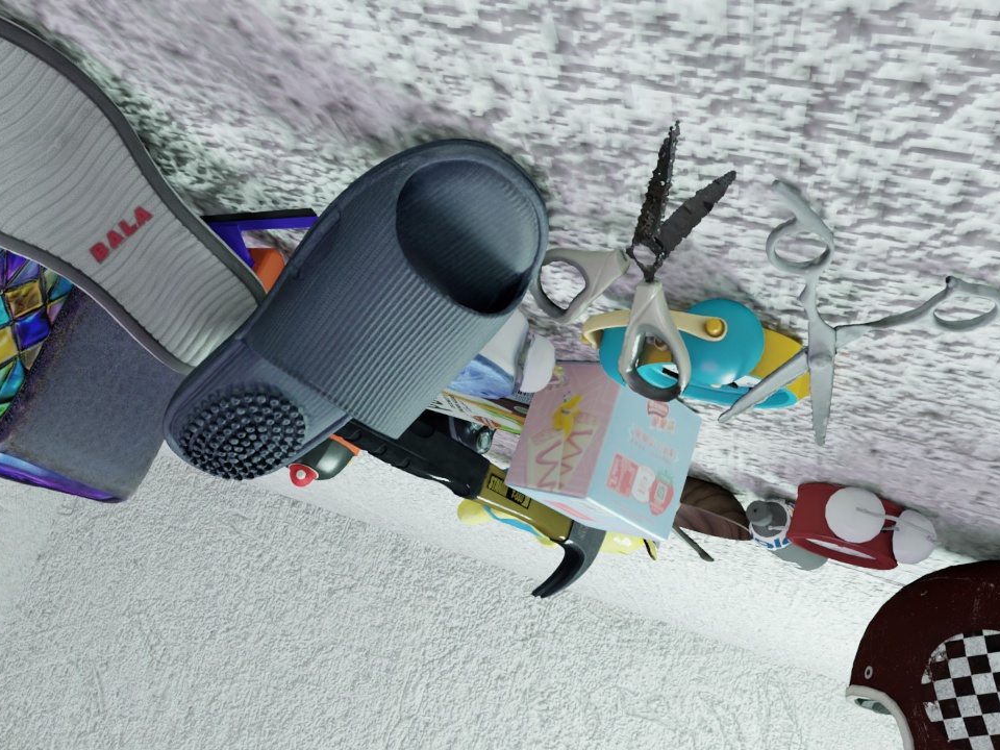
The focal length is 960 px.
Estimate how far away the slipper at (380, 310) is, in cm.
46.5
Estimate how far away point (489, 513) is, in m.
0.974
